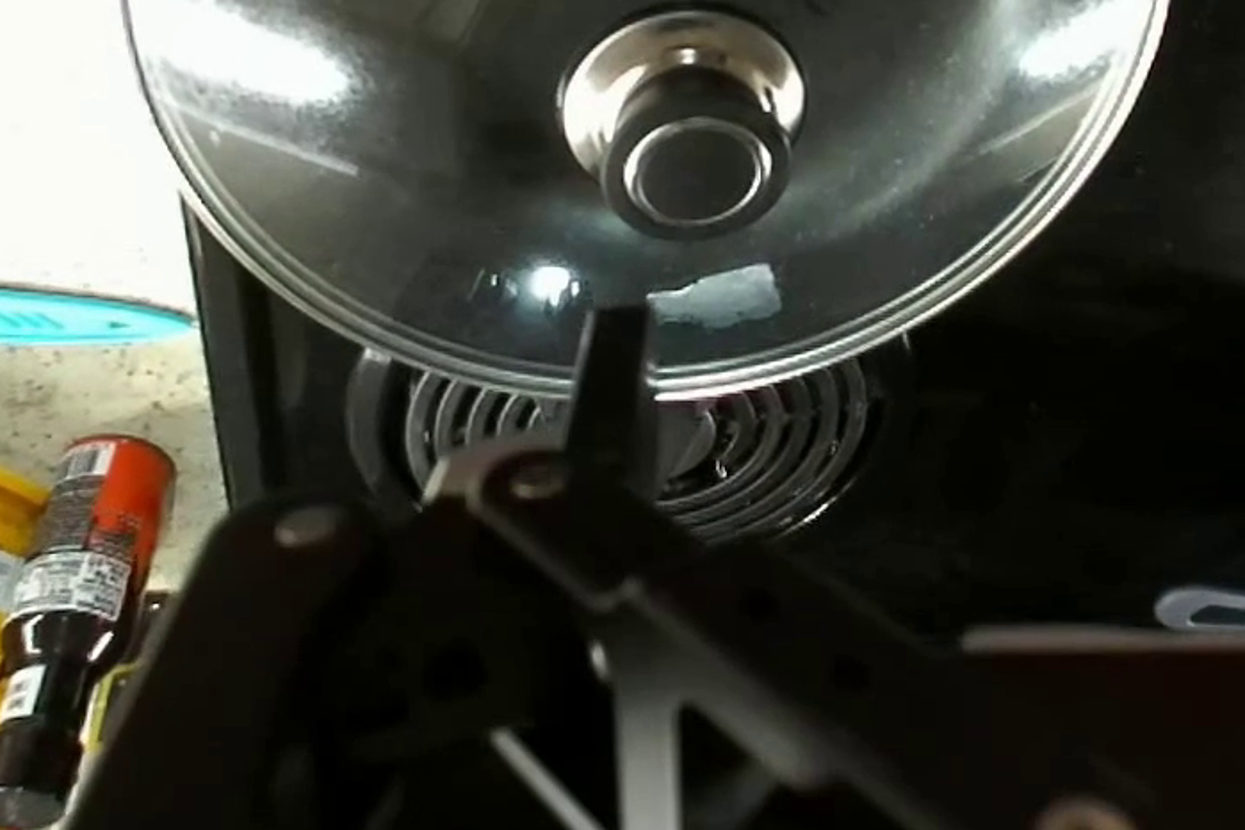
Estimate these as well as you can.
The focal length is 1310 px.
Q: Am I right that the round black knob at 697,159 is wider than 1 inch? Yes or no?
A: yes
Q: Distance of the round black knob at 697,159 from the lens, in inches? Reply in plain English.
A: Roughly 12.0 inches.
